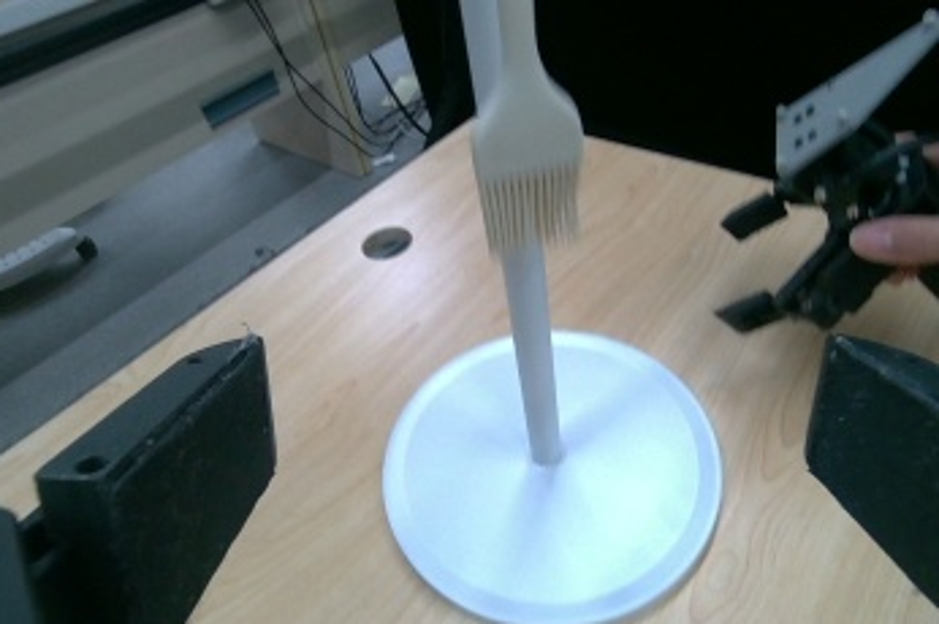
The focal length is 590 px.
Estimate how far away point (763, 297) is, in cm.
35.6
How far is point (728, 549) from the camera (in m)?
0.319
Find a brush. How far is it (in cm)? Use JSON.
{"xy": [527, 128], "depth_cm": 14.8}
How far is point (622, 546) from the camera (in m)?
0.321
